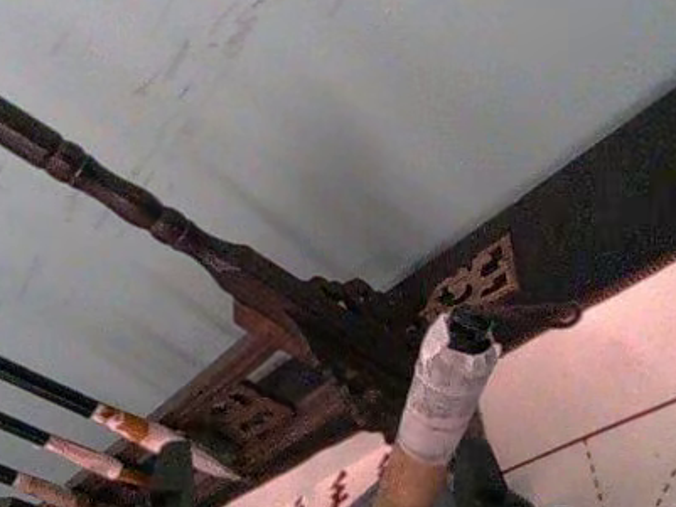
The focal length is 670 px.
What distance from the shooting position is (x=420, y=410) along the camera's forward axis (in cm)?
15.2

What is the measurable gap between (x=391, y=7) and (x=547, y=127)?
0.333 ft

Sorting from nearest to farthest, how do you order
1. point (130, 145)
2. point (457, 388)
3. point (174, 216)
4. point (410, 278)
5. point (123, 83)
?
point (457, 388) → point (174, 216) → point (123, 83) → point (130, 145) → point (410, 278)

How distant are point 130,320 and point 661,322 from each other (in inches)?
12.83

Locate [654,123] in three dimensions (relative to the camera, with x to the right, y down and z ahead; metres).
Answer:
(0.144, -0.059, 0.311)

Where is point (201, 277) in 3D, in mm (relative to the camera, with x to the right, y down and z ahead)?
(-87, 15, 416)

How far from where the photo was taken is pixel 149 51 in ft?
1.008

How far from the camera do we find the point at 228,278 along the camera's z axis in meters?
0.240

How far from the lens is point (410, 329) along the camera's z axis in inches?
12.18

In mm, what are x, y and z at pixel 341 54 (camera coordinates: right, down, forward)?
(1, -93, 309)

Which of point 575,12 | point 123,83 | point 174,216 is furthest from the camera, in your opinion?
point 123,83

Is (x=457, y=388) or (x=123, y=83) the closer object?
(x=457, y=388)

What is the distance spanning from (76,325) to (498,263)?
0.948 feet

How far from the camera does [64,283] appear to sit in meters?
0.421

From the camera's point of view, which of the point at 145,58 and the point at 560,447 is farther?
the point at 145,58

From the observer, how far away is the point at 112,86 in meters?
0.320

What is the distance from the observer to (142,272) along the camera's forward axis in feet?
1.354

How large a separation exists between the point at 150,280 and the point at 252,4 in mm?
197

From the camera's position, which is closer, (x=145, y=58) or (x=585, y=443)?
(x=585, y=443)

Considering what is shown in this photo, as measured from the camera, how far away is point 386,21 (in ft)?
0.977

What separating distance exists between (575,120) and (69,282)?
1.031ft

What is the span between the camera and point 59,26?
29.7 cm

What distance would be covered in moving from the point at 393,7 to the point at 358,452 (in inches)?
8.64
